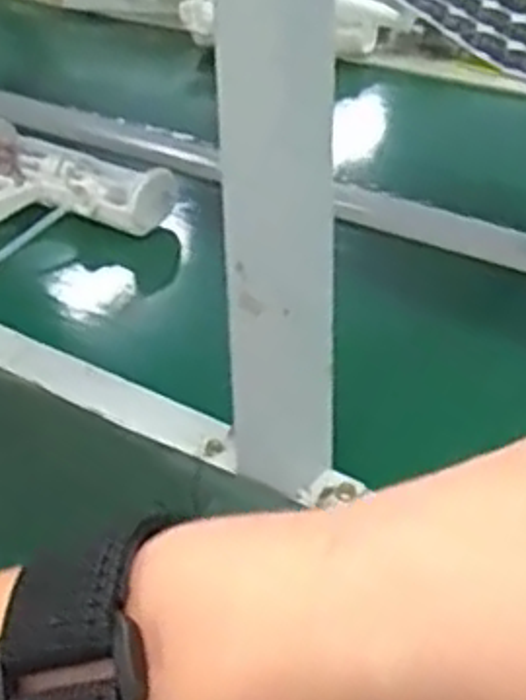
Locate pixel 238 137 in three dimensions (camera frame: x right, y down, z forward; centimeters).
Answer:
(-1.2, -10.0, 52.7)

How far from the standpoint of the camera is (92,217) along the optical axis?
0.94 m

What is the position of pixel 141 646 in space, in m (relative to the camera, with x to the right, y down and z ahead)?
(-0.018, 0.043, 0.156)

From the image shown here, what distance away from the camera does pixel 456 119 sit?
1.31 meters

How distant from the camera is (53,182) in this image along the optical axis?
0.98 meters

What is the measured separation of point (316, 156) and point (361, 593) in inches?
15.74

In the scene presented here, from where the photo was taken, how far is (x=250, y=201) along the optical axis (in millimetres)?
540

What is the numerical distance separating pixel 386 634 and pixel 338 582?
10mm

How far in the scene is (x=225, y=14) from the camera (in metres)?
0.49

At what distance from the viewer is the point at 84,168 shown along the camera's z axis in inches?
38.74

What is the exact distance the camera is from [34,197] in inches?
38.15

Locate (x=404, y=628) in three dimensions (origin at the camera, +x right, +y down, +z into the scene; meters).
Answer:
(0.018, 0.036, 0.140)

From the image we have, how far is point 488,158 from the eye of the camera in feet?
4.29

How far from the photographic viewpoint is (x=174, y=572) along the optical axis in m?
0.16
